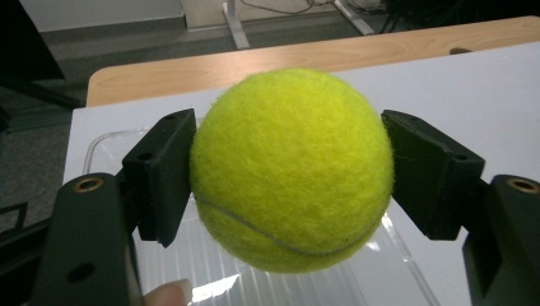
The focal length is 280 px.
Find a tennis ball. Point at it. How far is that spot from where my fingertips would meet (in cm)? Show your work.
Where the fingertips would meet: at (282, 141), depth: about 10.8 cm
Tennis ball: at (291, 163), depth: about 6.0 cm
Forward = object depth - fingertip depth = 6.0 - 10.8 = -4.8 cm
Right of the fingertips: about 0.0 cm
Down from the fingertips: about 0.7 cm
Total distance = sqrt(forward^2 + right^2 + down^2) = sqrt((-4.8)^2 + 0.0^2 + 0.7^2) = 4.9 cm
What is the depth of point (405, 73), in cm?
36.4
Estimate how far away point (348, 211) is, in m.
0.063
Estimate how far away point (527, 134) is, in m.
0.309
